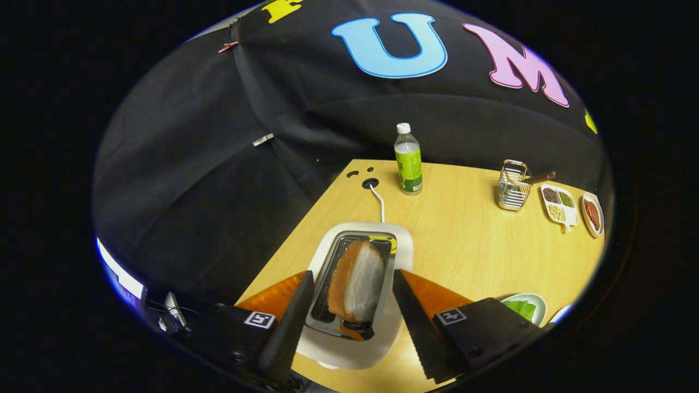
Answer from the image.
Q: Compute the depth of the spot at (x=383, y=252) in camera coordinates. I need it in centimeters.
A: 18.9 cm.
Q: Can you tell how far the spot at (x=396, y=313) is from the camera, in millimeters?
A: 131 mm.
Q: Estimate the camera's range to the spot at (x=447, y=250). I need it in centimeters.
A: 31.5 cm.
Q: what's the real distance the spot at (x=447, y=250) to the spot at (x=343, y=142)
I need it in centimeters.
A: 58.0 cm.
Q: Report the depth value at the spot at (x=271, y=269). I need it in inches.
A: 15.9 in.
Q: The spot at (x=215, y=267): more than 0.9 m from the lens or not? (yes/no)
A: No.
